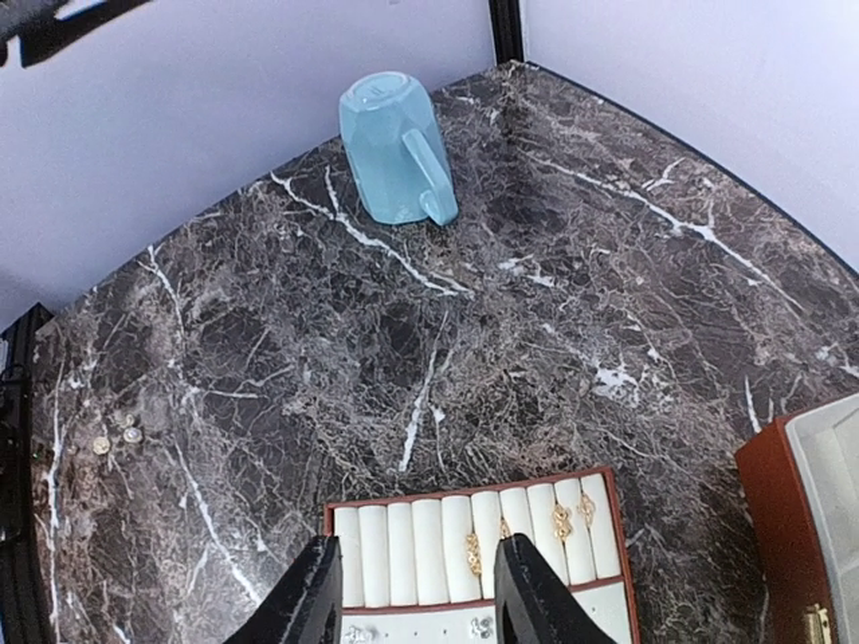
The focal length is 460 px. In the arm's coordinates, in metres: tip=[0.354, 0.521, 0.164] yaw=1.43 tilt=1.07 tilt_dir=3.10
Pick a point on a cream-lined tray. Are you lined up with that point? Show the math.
Cream-lined tray: pixel (419, 553)
Where the gripper would land if lowered straight down: (465, 582)
Error right in the picture ≈ -0.022 m
Error up in the picture ≈ 0.016 m
Picture right, in the arm's axes = (cos(yaw), sin(yaw)) = (cos(1.43), sin(1.43)) = (0.140, 0.990)
Picture up, in the arm's axes = (-sin(yaw), cos(yaw)) = (-0.990, 0.140)
Move = error right · picture right + error up · picture up = -0.022 · (0.140, 0.990) + 0.016 · (-0.990, 0.140) = (-0.019, -0.020) m
New position = tip + move = (0.354, 0.521) + (-0.019, -0.020) = (0.335, 0.501) m
Length of the move = √((-0.019)² + (-0.020)²) = 0.028 m
Lined up (within 0.02 m)? 0.028 ≥ 0.02, so no
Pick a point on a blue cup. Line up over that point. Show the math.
Blue cup: pixel (389, 126)
Where the gripper would land if lowered straight down: (465, 582)
Error right in the picture ≈ -0.032 m
Error up in the picture ≈ 0.283 m
Picture right, in the arm's axes = (cos(yaw), sin(yaw)) = (cos(1.43), sin(1.43)) = (0.140, 0.990)
Picture up, in the arm's axes = (-sin(yaw), cos(yaw)) = (-0.990, 0.140)
Move = error right · picture right + error up · picture up = -0.032 · (0.140, 0.990) + 0.283 · (-0.990, 0.140) = (-0.285, 0.008) m
New position = tip + move = (0.354, 0.521) + (-0.285, 0.008) = (0.069, 0.529) m
Length of the move = √((-0.285)² + 0.008²) = 0.285 m
Lined up already (within 0.02 m)? 0.285 ≥ 0.02, so no
